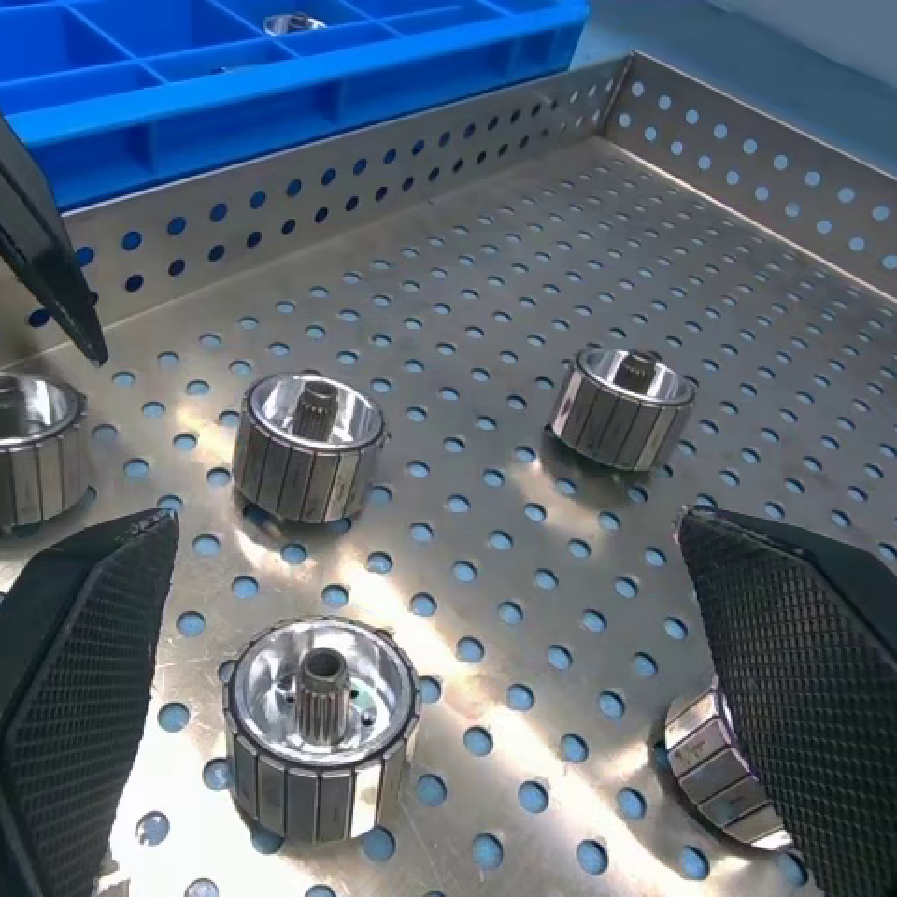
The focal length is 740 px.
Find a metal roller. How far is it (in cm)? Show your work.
Location: (2, 438)
Edges: (0, 374), (0, 526)
Size in pixels = 526 - 374 = 152 px
Real size ~ 3.6 cm
Depth = focal length * real size / size in pixels = 740 * 3.6 / 152 = 17.5 cm
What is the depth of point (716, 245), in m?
0.34
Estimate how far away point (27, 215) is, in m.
0.16
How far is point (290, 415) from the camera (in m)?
0.19
